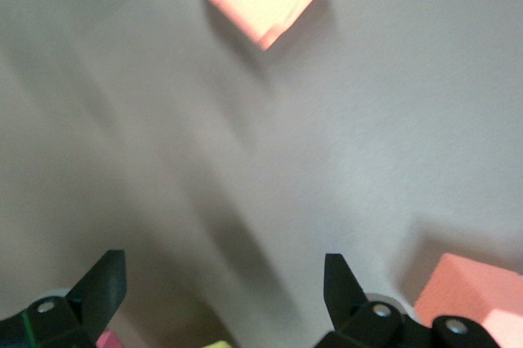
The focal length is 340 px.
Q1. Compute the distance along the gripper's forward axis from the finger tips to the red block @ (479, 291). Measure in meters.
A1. ~0.06 m

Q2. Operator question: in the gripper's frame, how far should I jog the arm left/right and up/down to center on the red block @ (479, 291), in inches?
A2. right by 7 in; down by 2 in

